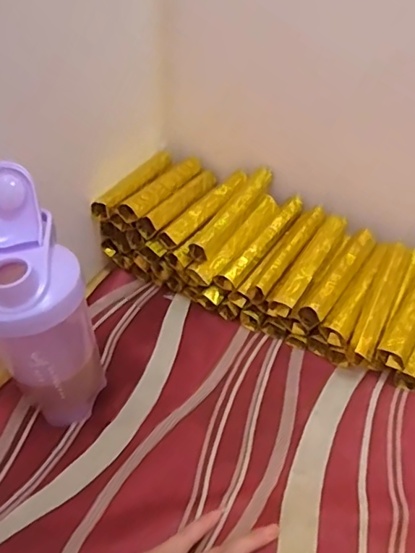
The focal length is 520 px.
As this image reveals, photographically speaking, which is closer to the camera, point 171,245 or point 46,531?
point 46,531

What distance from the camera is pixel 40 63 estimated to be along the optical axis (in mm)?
478

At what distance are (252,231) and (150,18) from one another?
0.234 metres

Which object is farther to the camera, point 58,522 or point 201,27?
point 201,27

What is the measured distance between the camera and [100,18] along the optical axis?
0.502 metres

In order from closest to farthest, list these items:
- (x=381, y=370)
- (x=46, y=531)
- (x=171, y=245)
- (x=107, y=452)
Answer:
(x=46, y=531), (x=107, y=452), (x=381, y=370), (x=171, y=245)

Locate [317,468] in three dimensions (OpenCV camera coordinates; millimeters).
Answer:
(89, 156, 418)

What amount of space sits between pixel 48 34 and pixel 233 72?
0.219m

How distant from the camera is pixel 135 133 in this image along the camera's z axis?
0.612 m

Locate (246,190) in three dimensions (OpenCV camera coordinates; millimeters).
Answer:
(42, -91, 573)

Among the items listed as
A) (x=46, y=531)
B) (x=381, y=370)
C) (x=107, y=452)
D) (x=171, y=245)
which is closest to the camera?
(x=46, y=531)

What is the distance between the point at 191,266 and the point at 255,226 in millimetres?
92

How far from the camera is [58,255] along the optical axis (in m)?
0.396

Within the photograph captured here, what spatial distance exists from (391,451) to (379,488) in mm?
37

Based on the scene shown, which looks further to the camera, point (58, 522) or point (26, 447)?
point (26, 447)

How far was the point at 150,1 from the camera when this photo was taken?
1.719 feet

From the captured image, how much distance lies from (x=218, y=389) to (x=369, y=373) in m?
0.143

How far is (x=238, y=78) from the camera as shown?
24.22 inches

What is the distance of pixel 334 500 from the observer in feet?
1.293

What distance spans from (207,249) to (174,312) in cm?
7.9

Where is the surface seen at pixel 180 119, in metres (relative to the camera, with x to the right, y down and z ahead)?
(-0.032, -0.182, 0.627)

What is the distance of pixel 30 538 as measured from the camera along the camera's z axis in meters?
0.386

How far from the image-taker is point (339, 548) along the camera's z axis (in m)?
0.373
